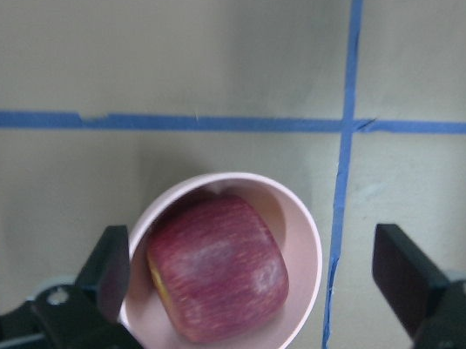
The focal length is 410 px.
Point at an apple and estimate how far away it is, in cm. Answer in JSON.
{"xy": [219, 277], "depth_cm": 22.3}
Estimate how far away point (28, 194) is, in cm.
23.4
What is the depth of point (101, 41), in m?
0.236
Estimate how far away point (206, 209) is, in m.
0.233
